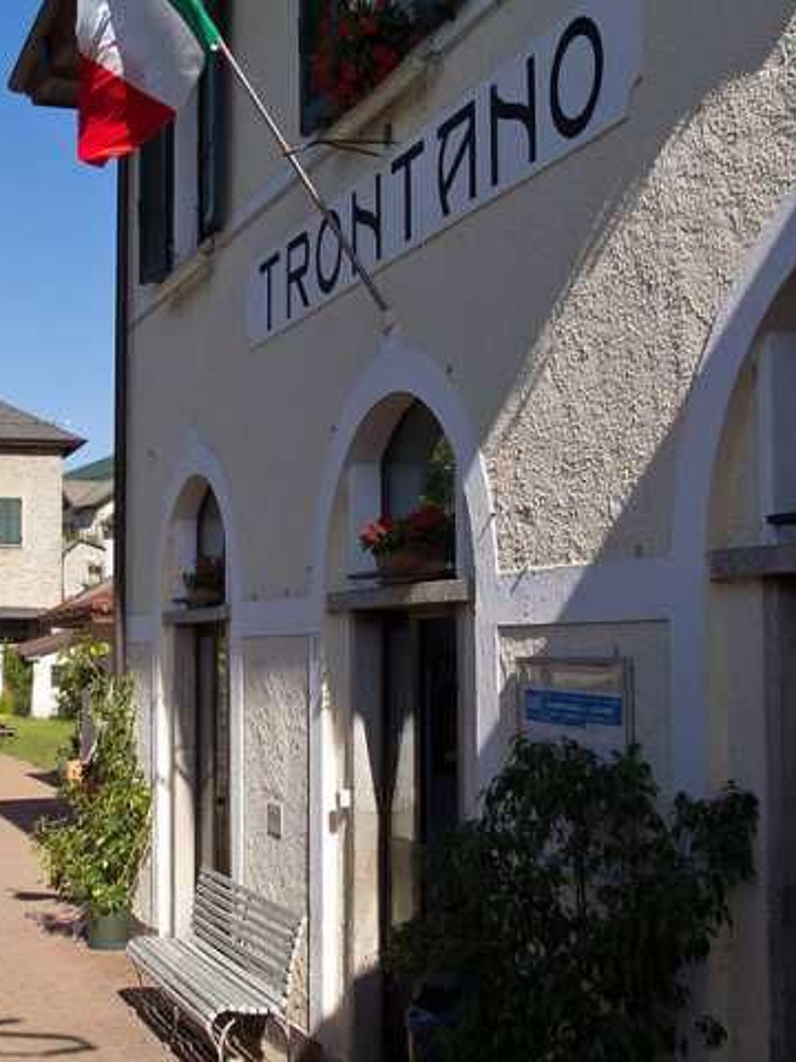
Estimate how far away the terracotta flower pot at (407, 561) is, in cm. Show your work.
Endpoints: (375, 567), (447, 559)
Actual span ≈ 29.7 cm
Span in pixels = √((447 - 375)² + (567 - 559)²) = 72 px
Focal length ≈ 1580 px
Distance = focal length × actual span / span in pixels = 1580 × 29.7 / 72 = 651.8 cm
